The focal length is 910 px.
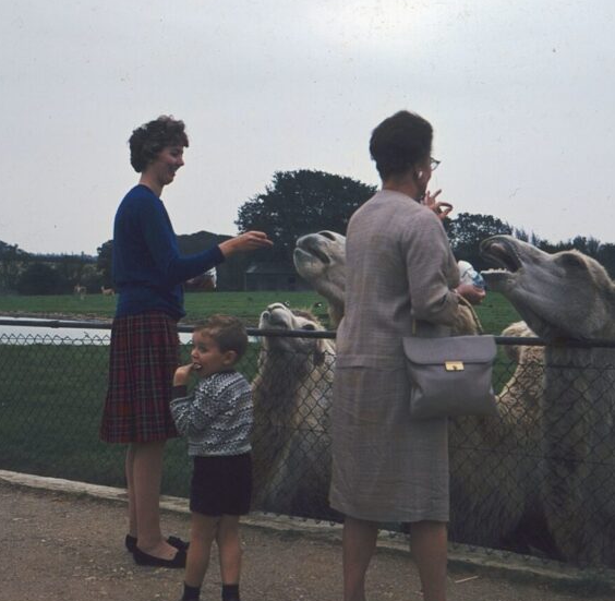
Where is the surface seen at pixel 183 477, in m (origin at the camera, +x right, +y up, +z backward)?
(-1.03, -1.47, -7.59)

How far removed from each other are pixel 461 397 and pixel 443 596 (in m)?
0.80

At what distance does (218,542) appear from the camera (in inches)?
152

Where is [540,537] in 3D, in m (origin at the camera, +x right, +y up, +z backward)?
(1.33, -1.35, -5.19)

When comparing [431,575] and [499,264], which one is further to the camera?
[499,264]

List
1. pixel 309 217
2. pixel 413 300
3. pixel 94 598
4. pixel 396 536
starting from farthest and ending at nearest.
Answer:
1. pixel 309 217
2. pixel 396 536
3. pixel 94 598
4. pixel 413 300

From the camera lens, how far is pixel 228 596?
3759 millimetres

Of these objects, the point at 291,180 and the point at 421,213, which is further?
the point at 291,180

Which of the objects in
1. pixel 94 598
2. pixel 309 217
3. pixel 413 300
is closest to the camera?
pixel 413 300

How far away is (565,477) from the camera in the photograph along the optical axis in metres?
4.71

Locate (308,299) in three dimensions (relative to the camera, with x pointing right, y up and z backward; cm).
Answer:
(0, 1, -683)

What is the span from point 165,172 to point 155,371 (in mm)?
963

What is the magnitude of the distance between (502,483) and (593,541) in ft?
2.31

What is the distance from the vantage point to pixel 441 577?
3.40 m

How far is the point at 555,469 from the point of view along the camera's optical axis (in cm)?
474

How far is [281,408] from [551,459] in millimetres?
1908

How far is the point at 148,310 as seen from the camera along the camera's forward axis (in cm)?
439

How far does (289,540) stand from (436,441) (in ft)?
6.36

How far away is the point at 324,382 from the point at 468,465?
1128 millimetres

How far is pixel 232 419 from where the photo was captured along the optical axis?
12.3 feet

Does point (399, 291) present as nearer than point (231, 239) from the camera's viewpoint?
Yes

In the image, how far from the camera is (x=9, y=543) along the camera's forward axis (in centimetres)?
494

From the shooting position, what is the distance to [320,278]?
541 cm
